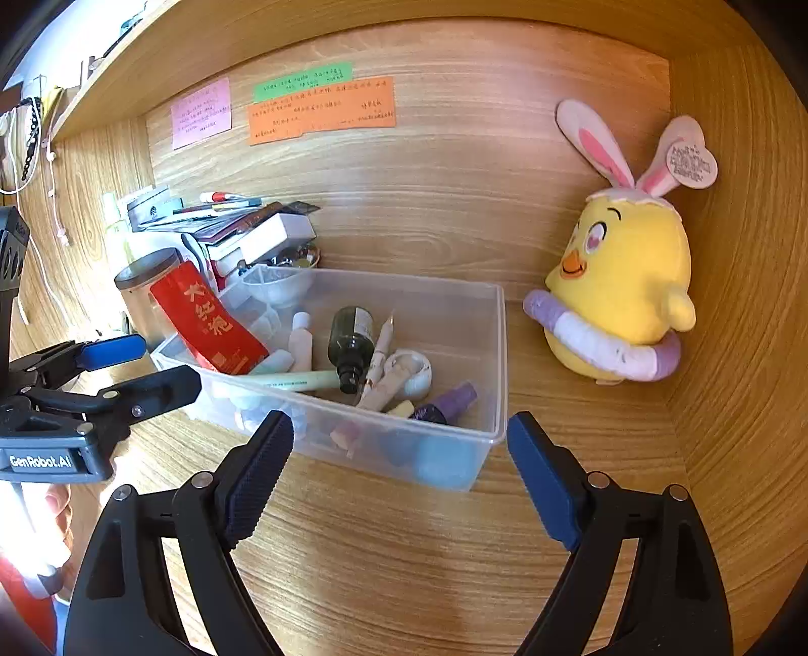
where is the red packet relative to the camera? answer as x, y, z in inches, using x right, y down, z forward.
-6.6, -0.4, 9.4
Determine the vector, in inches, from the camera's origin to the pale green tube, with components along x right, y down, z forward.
-3.1, 1.4, 9.4
